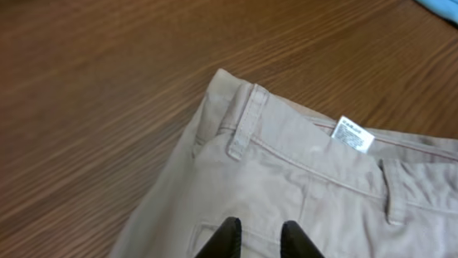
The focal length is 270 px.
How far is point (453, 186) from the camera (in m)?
0.208
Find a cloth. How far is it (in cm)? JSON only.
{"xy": [384, 205], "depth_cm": 20.8}
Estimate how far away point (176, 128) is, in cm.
22.7
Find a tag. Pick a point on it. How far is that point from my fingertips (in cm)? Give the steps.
Where the fingertips would meet: at (260, 231), depth ~ 9.5 cm
Tag: at (349, 132), depth ~ 23.8 cm
Ahead = object depth - fingertip depth = 23.8 - 9.5 = 14.3 cm
Right of the fingertips ~ 7.7 cm
Down from the fingertips ~ -3.7 cm
Distance = sqrt(ahead**2 + right**2 + down**2) = sqrt(14.3**2 + 7.7**2 + (-3.7)**2) = 16.7 cm
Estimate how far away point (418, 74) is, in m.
0.315
